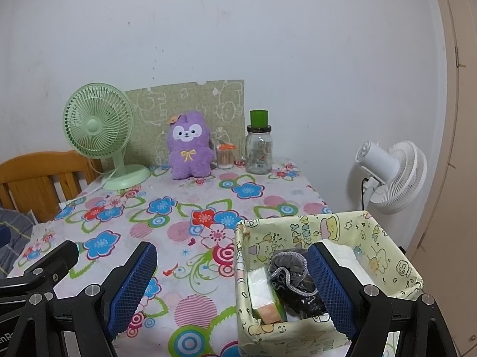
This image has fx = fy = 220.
If the image were rotated by 180 degrees, would the purple plush toy lie to the right or left of the dark drawstring pouch?
Answer: right
If a robot asked for the leftmost of the dark drawstring pouch and the purple plush toy picked the dark drawstring pouch, did it make a mistake?
Answer: yes
Which wording, farther from or closer to, turns 'the purple plush toy is ___ the lens than the dark drawstring pouch' into a correct statement?
Answer: farther from
Looking from the bottom of the picture upward, is the dark drawstring pouch seen later than the green fan?
Answer: no
If you scatter-plot the objects' pixel coordinates on matplotlib's default y-up axes without inverting them, which of the dark drawstring pouch or the purple plush toy is plotted lower?
Answer: the purple plush toy
